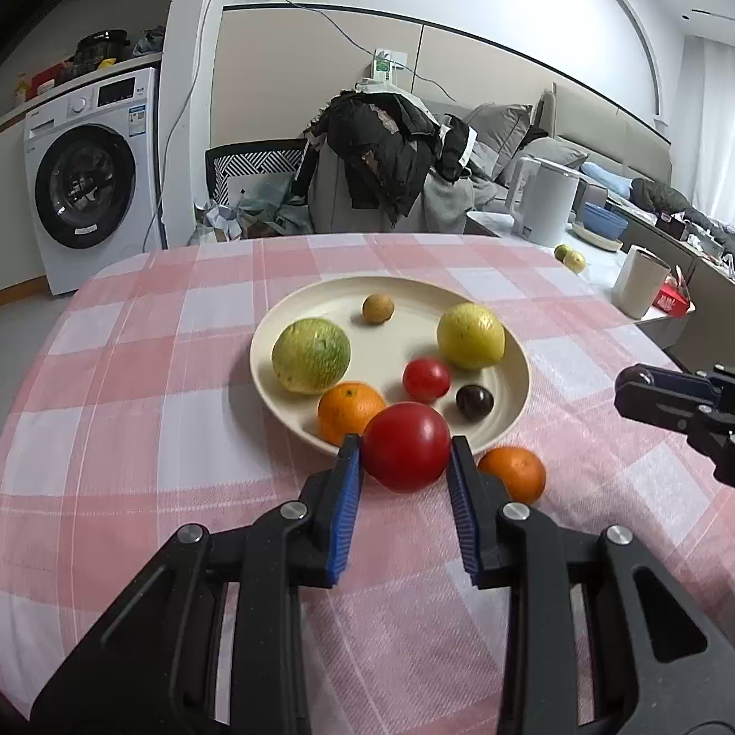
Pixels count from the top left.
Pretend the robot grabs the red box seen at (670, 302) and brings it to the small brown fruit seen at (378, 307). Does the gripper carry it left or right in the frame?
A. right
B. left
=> B. left
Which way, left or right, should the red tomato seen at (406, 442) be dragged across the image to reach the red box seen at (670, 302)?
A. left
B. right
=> B. right
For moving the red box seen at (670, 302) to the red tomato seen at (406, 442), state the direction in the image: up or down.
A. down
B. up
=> A. down
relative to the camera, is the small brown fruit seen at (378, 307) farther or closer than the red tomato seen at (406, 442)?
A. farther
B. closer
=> A. farther
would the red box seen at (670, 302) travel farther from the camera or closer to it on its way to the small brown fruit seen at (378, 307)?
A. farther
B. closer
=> B. closer
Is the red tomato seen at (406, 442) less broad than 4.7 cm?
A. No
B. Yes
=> B. Yes
